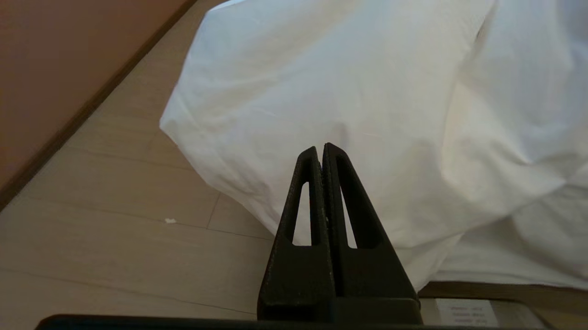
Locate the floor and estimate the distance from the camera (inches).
(115, 220), 32.4 in

